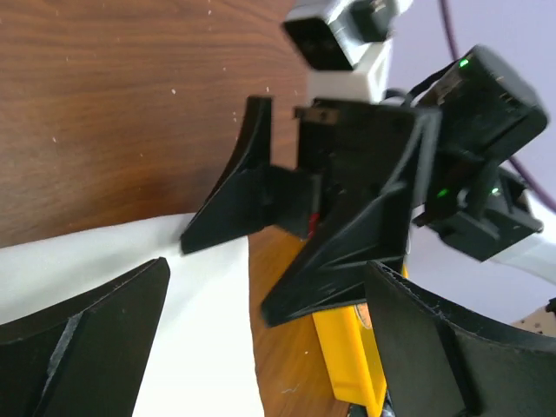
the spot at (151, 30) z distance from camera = 26.1 centimeters
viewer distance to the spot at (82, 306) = 9.0 centimeters
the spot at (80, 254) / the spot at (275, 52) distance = 36.6 centimeters
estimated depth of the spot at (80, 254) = 19.0 centimeters
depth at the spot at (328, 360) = 45.0 centimeters
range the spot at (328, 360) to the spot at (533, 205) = 30.4 centimeters
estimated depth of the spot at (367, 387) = 42.3 centimeters
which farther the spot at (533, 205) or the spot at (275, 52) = the spot at (275, 52)
